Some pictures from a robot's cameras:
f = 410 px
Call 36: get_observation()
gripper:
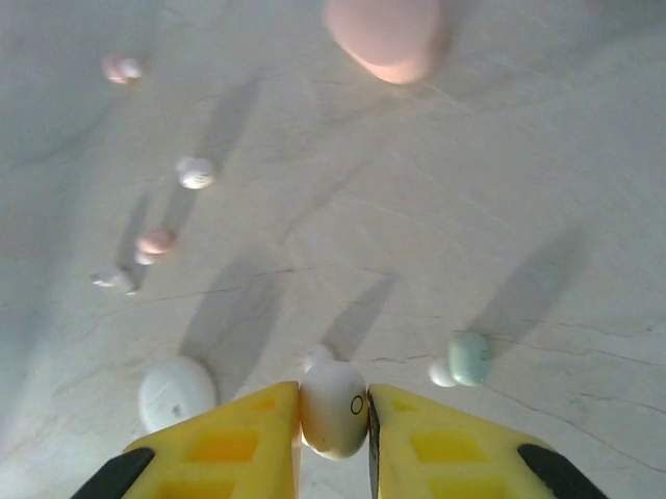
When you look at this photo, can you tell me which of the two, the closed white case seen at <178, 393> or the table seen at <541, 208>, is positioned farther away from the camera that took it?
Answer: The closed white case
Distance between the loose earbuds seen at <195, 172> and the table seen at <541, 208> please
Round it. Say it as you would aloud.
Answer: Seven inches
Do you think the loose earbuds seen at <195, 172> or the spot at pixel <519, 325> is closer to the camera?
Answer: The spot at pixel <519, 325>
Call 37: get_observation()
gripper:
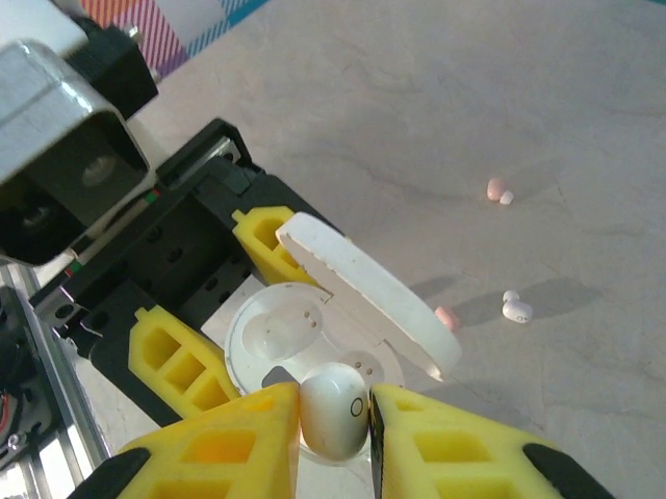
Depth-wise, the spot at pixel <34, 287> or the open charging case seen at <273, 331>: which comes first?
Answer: The open charging case seen at <273, 331>
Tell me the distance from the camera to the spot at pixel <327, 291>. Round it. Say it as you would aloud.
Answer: Five inches
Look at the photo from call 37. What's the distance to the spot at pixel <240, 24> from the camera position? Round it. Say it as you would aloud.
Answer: Twenty-four inches
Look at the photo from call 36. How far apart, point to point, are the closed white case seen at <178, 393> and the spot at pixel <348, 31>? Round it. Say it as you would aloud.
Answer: Eight inches
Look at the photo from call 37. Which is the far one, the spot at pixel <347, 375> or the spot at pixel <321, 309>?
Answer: The spot at pixel <321, 309>
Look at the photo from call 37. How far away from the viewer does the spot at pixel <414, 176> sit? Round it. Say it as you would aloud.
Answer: Sixteen inches
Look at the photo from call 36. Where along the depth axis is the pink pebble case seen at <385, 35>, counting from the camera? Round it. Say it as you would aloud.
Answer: Seven inches
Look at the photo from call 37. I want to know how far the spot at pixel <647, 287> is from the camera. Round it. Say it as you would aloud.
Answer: Twelve inches
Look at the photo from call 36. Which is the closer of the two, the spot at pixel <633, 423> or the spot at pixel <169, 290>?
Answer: The spot at pixel <633, 423>
